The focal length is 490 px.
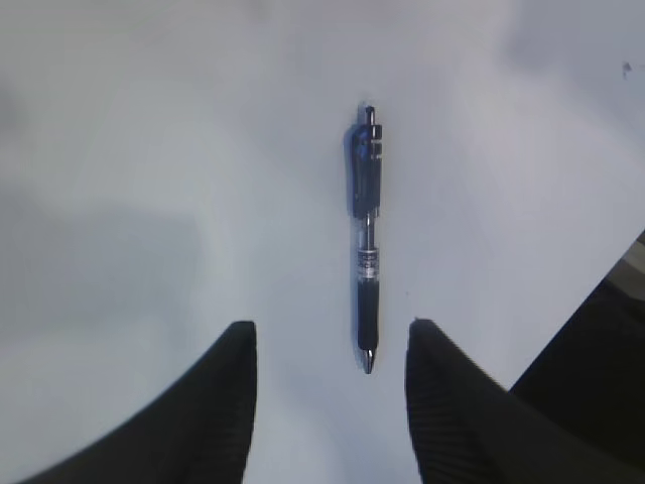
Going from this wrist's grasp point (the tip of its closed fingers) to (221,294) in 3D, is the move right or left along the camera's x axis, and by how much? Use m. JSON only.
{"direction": "left", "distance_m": 0.057}

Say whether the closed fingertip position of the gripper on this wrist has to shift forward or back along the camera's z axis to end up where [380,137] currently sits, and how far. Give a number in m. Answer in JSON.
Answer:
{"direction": "forward", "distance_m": 0.131}

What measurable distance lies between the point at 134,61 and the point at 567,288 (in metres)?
0.263

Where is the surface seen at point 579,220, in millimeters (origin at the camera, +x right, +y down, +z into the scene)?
(144, -3, 280)

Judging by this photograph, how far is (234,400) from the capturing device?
94mm

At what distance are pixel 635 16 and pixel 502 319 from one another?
0.176 meters

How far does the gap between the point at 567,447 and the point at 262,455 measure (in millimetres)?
251

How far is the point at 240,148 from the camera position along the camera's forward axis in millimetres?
252

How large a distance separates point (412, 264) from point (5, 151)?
0.213 metres

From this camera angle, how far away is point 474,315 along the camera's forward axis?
0.285m

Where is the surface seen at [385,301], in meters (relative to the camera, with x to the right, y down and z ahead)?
(0.035, 0.043, 0.278)

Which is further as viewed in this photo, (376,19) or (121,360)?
(121,360)

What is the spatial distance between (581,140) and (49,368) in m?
0.309

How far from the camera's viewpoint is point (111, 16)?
0.234 metres

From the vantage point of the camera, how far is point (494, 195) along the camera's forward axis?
0.272 m

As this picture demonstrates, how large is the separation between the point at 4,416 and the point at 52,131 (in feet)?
0.509

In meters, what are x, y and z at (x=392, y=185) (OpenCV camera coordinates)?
(0.037, -0.021, 0.265)

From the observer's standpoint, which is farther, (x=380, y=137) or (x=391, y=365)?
(x=391, y=365)

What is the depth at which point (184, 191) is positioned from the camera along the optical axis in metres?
0.253

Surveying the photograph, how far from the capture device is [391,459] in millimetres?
298

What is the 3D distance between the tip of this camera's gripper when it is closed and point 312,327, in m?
0.157

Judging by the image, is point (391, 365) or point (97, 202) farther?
point (391, 365)

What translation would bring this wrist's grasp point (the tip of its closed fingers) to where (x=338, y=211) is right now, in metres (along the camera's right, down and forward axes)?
(0.006, -0.039, 0.143)

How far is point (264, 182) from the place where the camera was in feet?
0.842

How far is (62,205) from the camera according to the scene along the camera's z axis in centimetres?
24.8
